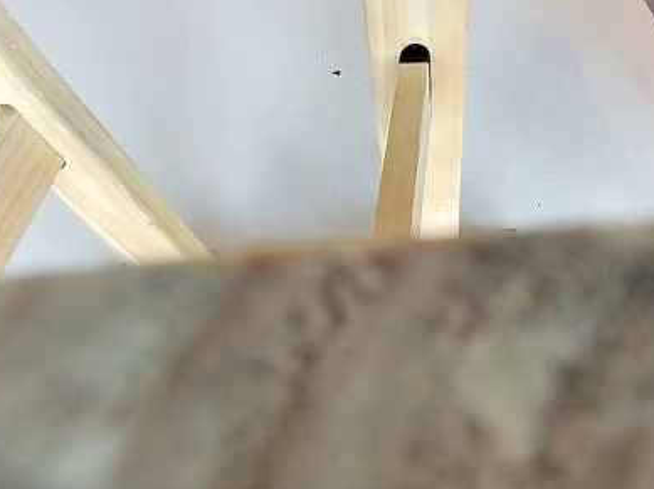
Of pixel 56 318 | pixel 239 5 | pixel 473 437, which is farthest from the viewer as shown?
pixel 239 5

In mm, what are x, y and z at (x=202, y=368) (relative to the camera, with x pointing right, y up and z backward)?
(-12, -13, -53)

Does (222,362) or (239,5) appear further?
(239,5)

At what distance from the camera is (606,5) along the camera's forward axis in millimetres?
361

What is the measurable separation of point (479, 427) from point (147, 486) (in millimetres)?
31

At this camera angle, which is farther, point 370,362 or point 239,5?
point 239,5

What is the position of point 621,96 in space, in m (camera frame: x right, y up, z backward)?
(0.188, 0.095, -0.316)

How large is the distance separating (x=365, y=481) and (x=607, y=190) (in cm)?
29.3

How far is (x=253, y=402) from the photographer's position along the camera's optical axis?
49mm

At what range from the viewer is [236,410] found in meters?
0.049

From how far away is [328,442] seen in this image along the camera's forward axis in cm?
4.5

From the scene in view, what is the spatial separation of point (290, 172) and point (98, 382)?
1.004ft

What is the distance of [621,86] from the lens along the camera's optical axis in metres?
0.321

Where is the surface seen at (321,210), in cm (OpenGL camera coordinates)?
(-0.2, 2.1, -33.1)

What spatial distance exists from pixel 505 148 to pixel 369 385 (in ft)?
0.990

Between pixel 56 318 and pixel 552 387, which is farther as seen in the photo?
pixel 56 318

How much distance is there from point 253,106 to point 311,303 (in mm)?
367

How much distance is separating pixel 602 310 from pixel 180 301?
44mm

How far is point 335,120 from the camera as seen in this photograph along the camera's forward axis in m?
0.370

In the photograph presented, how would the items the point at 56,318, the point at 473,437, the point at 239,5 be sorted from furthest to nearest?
the point at 239,5, the point at 56,318, the point at 473,437

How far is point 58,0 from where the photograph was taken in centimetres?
55.2

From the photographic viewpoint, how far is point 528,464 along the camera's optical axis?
0.129 feet

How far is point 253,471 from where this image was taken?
0.046 m
